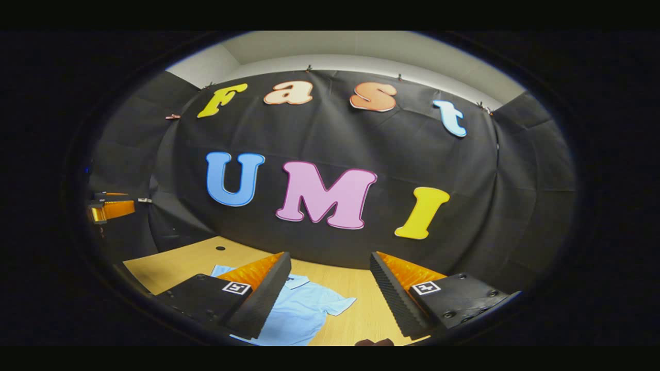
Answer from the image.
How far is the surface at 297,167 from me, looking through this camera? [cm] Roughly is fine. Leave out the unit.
58
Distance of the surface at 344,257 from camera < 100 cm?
yes
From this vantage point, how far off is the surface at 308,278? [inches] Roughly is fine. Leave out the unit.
25
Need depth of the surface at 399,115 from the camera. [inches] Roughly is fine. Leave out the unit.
20
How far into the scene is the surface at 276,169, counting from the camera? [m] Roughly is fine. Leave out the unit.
0.59
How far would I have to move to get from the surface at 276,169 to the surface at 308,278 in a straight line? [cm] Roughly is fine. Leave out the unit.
56
